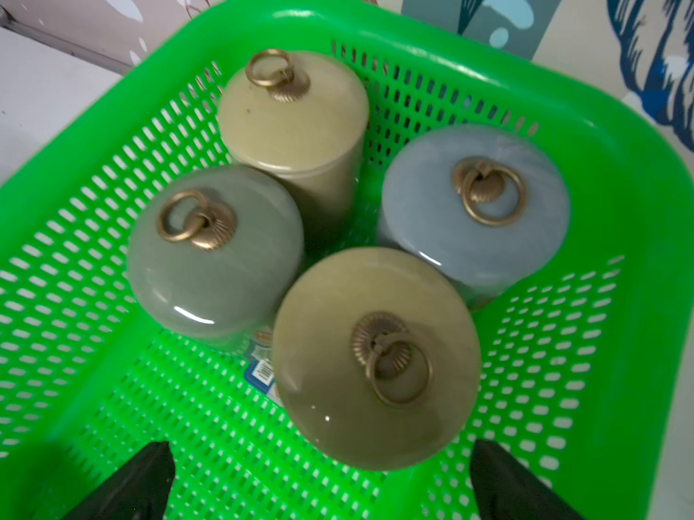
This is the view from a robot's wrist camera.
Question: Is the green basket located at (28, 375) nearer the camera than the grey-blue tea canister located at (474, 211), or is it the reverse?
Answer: Between the green basket located at (28, 375) and the grey-blue tea canister located at (474, 211), the one that comes first in depth is the grey-blue tea canister.

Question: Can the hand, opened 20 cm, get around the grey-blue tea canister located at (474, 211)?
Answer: yes

